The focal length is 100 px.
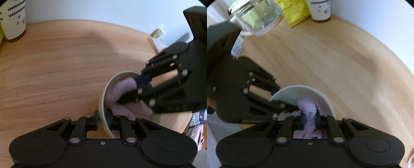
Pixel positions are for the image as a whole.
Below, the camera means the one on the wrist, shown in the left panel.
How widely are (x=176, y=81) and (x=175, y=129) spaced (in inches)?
11.44

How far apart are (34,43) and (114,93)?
0.687ft

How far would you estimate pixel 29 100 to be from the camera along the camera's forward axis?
132 mm

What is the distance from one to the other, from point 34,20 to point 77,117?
29.4 cm

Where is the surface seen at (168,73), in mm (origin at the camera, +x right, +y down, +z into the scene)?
(275, -64, 335)

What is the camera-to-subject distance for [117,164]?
3.8cm

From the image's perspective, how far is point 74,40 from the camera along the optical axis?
0.21 metres

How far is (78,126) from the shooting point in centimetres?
7.8

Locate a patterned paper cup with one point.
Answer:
(13, 19)

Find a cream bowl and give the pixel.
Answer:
[102,103]

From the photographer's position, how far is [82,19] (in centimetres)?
24.9

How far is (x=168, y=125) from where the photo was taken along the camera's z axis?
0.24m

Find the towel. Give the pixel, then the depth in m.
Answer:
[120,90], 0.141 m

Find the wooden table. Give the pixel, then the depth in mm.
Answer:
[64,64], 181 mm

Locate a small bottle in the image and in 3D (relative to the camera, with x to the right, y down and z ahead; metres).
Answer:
(159,34), at (0.276, -0.264, 0.364)

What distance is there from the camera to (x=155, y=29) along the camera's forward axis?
367 millimetres

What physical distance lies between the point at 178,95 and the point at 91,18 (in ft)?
1.05

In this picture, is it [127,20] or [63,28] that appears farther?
[127,20]

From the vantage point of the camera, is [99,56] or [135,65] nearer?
[99,56]

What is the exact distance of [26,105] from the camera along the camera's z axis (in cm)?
12.8

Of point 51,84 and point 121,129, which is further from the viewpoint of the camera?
point 51,84

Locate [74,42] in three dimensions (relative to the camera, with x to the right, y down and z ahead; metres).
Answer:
(-0.069, -0.112, 0.208)
